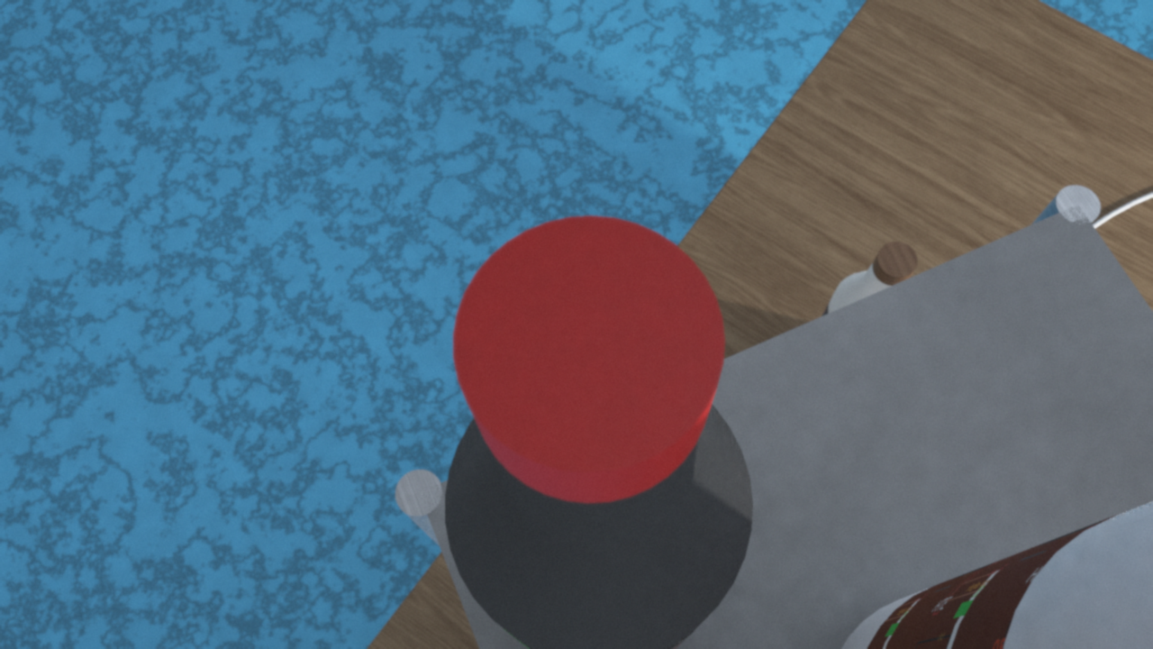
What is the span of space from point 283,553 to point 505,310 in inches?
72.87

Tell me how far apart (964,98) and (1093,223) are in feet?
0.612

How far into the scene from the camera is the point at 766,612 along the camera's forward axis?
0.325 metres

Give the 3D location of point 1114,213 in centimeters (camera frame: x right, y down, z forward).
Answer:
(54.4, -11.2, 104.1)

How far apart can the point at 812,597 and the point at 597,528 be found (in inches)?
8.15

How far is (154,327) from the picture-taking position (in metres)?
2.005

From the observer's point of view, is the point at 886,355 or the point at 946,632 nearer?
the point at 946,632

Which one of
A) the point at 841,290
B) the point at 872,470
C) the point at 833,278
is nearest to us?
the point at 872,470

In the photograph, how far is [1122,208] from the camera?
1.042 meters

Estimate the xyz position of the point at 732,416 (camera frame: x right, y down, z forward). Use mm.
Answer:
(53, 31, 347)

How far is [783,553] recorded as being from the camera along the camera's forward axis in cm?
33.1

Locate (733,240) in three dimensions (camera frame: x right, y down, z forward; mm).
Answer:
(160, -86, 1049)

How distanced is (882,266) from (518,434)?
0.717 metres

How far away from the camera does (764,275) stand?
40.71 inches

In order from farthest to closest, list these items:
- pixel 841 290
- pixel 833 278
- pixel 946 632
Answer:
pixel 833 278
pixel 841 290
pixel 946 632

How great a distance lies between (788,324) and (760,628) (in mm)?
714

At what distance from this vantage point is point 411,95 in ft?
7.130

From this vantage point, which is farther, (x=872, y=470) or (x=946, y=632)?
(x=872, y=470)

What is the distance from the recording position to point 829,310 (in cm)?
89.1

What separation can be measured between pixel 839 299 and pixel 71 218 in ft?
5.782

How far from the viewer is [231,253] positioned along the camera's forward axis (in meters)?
2.056

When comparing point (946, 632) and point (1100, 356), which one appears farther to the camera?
point (1100, 356)

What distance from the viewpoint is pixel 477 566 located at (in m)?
0.185
